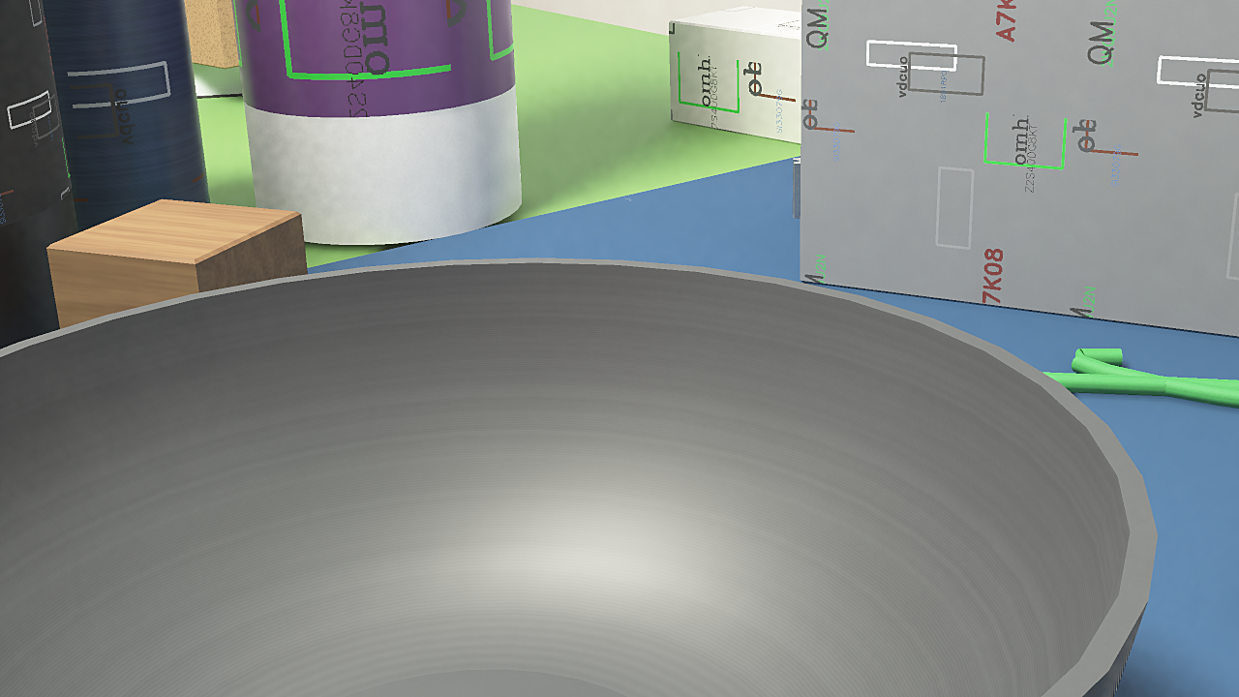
If you measured from the camera, how much farther would the surface at (32, 162) be than the surface at (778, 439) (centimetres)? -> Approximately 11.8 cm
What's the camera depth reading for the surface at (112, 242) (centimetres)? -> Approximately 35.9 cm
Give the 3D distance separating the surface at (778, 439) and the surface at (32, 162). [centimetres] -> Approximately 21.4 cm
what's the real distance the surface at (112, 242) to the surface at (795, 487)
[centimetres] -> Approximately 17.9 cm
Depth estimate for the surface at (1148, 419), please. [centimetres] -> Approximately 34.9 cm
Determine whether the surface at (660, 529) is located at a distance greater than 42 cm from the camera. -> No
